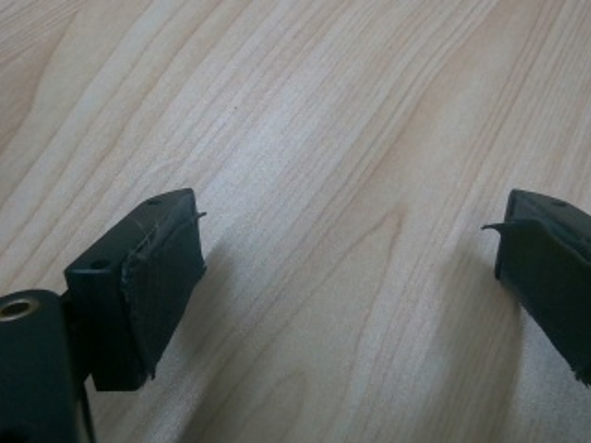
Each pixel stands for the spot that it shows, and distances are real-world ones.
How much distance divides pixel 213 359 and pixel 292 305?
0.073 ft

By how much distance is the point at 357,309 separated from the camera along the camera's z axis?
0.323 ft

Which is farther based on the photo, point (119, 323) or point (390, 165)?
point (390, 165)

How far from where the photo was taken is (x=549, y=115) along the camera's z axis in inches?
4.76

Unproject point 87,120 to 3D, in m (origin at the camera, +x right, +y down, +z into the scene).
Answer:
(-0.064, -0.031, 0.127)

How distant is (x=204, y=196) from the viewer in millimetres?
114

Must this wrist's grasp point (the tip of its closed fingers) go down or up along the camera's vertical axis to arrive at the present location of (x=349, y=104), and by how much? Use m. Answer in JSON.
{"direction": "up", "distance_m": 0.039}

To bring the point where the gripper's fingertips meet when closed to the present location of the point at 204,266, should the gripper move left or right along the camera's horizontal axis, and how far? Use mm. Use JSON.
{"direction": "left", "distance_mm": 40}

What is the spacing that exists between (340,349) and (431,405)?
0.024 m

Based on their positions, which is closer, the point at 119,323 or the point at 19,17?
the point at 119,323

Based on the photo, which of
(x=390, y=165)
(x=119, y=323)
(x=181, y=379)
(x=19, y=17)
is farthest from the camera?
(x=19, y=17)

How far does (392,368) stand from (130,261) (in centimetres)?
6.3

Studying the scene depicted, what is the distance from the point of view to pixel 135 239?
0.070m

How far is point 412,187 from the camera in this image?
0.367 ft

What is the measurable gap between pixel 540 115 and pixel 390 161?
52 millimetres

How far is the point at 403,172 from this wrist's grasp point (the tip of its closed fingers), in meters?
0.022

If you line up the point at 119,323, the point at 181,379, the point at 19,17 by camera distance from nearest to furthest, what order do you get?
the point at 119,323, the point at 181,379, the point at 19,17

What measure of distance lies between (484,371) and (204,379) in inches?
2.57

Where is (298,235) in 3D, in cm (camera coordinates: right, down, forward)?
(0.1, 0.4, 10.7)

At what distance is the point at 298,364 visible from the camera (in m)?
0.094

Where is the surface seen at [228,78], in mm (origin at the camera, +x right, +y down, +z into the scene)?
(-22, -47, 132)

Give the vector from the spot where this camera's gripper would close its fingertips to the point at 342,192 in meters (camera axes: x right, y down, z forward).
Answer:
(-0.003, -0.010, 0.001)

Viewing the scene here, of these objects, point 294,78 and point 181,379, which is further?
point 294,78

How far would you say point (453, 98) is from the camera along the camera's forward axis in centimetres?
12.5

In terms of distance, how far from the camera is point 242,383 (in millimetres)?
93

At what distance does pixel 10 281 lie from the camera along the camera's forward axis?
106 millimetres
